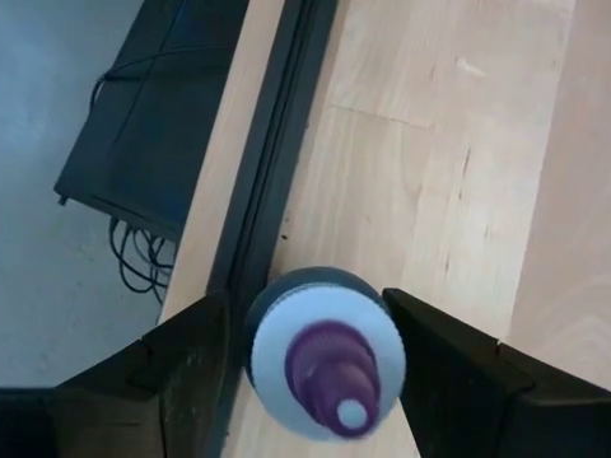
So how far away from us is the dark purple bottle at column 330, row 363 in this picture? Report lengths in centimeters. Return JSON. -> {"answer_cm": 6.3}
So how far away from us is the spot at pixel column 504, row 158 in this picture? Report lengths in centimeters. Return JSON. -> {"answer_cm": 18.0}
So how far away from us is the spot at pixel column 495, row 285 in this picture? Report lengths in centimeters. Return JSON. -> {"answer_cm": 17.3}
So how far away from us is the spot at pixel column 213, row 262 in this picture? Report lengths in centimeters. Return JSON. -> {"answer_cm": 14.5}
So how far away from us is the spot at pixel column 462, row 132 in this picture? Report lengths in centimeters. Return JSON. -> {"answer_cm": 18.0}
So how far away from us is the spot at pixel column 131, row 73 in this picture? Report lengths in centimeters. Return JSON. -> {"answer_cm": 57.8}
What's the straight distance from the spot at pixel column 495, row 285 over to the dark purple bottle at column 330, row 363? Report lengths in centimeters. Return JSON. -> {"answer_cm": 13.2}
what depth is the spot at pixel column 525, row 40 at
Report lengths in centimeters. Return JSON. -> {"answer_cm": 18.7}
